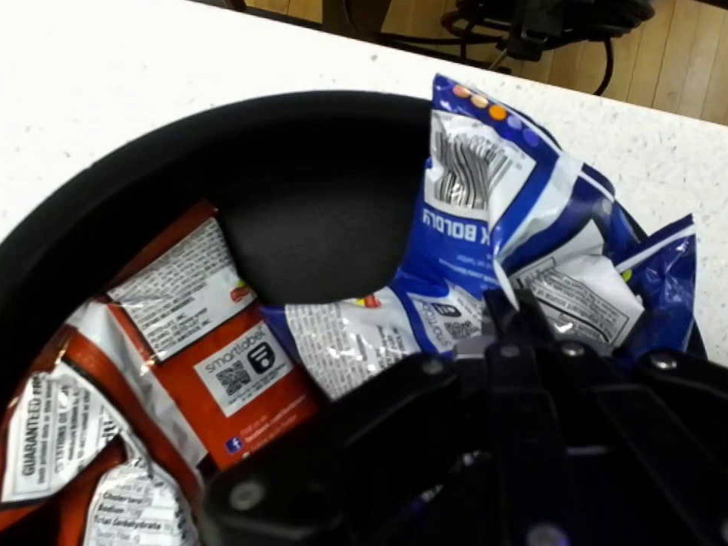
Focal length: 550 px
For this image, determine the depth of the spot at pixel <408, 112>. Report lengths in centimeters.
18.0 centimeters
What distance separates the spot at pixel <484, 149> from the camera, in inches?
6.3 inches
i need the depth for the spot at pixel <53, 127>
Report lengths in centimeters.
22.8 centimeters
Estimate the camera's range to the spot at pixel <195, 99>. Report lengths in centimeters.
23.0 centimeters
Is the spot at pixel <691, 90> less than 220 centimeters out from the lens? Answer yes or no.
Yes
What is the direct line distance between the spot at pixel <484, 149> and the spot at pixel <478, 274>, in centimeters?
3.7 centimeters
